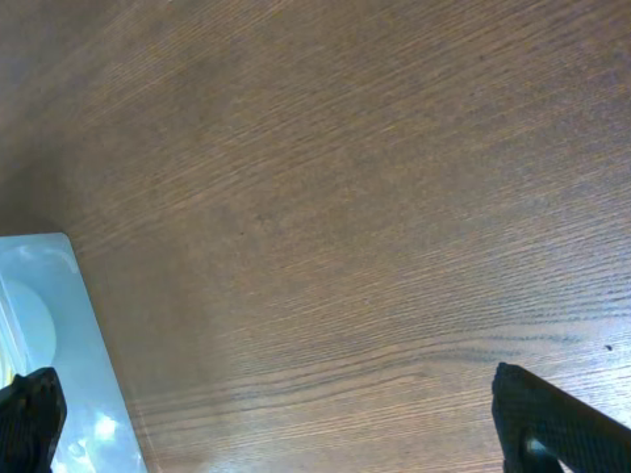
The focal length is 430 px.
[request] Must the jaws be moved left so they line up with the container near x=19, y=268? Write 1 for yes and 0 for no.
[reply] 1
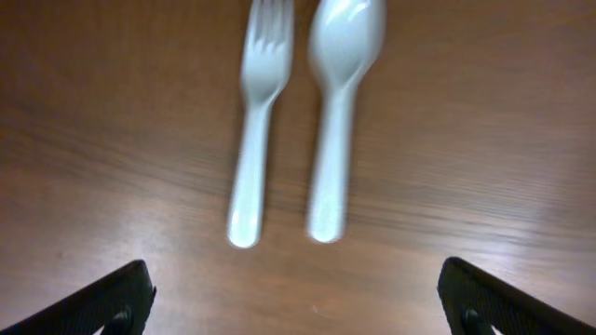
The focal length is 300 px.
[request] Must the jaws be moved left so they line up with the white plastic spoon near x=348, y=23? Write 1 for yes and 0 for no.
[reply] 0
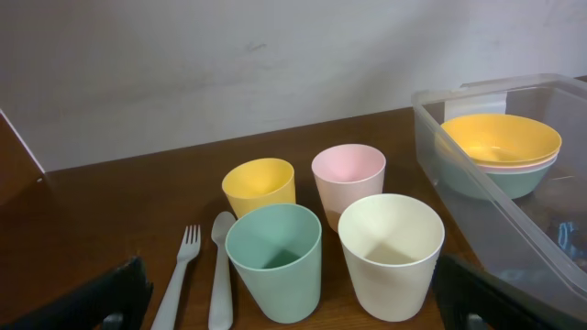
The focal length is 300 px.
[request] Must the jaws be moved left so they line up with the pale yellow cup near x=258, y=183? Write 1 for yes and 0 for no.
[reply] 1
